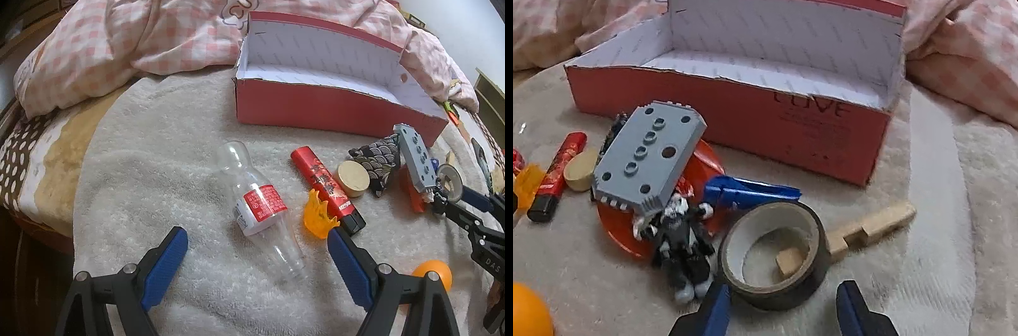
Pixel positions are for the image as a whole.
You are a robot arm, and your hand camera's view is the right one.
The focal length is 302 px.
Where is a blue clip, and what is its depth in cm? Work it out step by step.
Position in the image: (750, 191)
Edge pixels: (749, 210), (754, 180)
Span in the image = sqrt((754 - 749)^2 + (210 - 180)^2) = 30 px
True span: about 1.5 cm
Depth = focal length * true span / span in the image = 302 * 1.5 / 30 = 15.1 cm
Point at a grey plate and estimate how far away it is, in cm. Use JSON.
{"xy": [649, 157], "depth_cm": 13.4}
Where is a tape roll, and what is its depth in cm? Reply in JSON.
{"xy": [774, 255], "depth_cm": 14.4}
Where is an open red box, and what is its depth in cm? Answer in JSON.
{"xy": [735, 113], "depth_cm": 17.4}
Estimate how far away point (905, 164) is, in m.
0.197
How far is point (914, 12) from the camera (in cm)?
24.0
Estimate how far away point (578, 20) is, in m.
0.314
